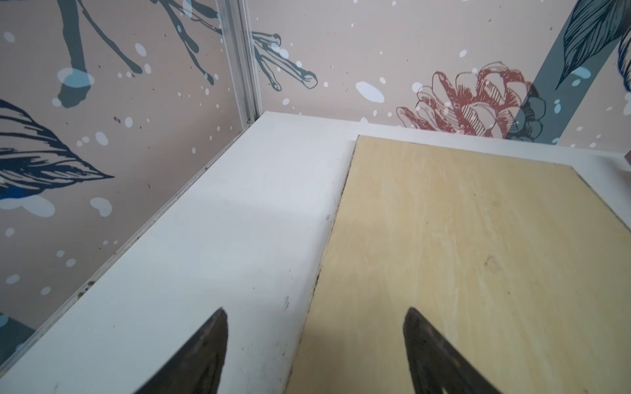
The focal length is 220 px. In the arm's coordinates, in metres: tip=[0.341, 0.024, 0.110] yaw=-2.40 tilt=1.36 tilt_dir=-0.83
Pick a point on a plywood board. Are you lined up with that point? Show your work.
Plywood board: pixel (478, 238)
Where the gripper would land if lowered straight down: (312, 374)
Gap right in the picture ≈ 0.165 m
Gap up in the picture ≈ 0.102 m
Picture right, in the arm's axes = (cos(yaw), sin(yaw)) = (cos(-2.40), sin(-2.40)) = (-0.737, -0.675)
Picture up, in the arm's axes = (-sin(yaw), cos(yaw)) = (0.675, -0.737)
Move = gap right × picture right + gap up × picture up = 0.165 × (-0.737, -0.675) + 0.102 × (0.675, -0.737) = (-0.053, -0.187) m
Goal = tip + move = (0.341, 0.024) + (-0.053, -0.187) = (0.288, -0.163) m
Length of the move = √((-0.053)² + (-0.187)²) = 0.194 m
Lined up (within 0.02 m)? 0.194 ≥ 0.02, so no
